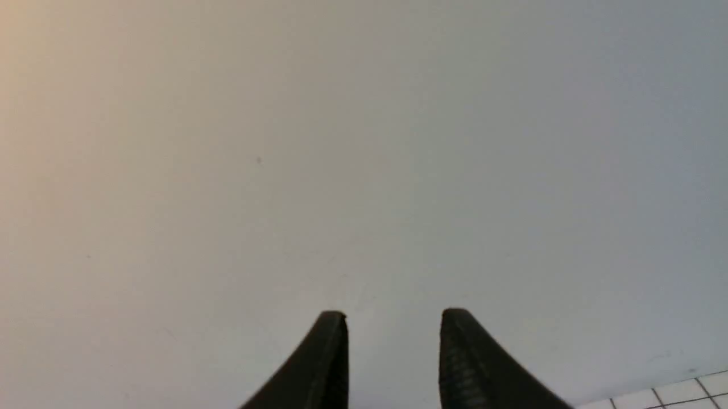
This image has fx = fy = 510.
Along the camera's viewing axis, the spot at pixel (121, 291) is 57 cm out.
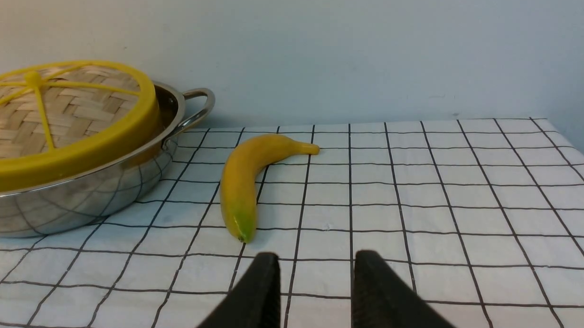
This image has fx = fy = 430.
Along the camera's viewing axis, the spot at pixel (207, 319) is 8 cm out.
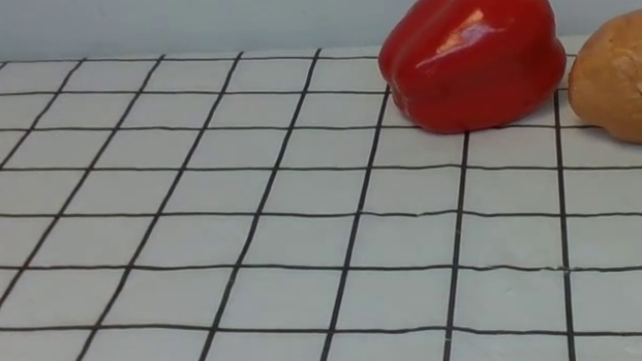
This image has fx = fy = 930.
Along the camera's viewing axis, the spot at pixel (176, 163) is 48 cm out.
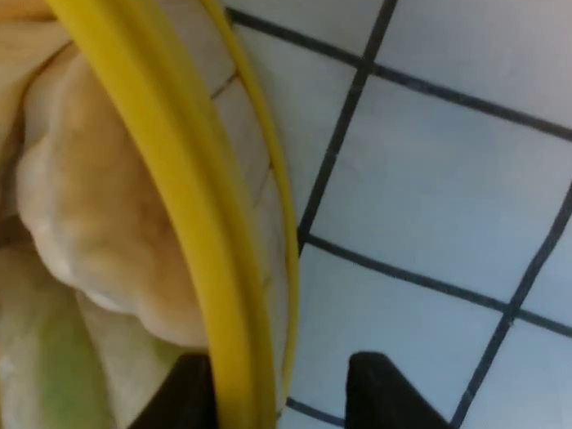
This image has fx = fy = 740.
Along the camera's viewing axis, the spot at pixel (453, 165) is 16 cm out.
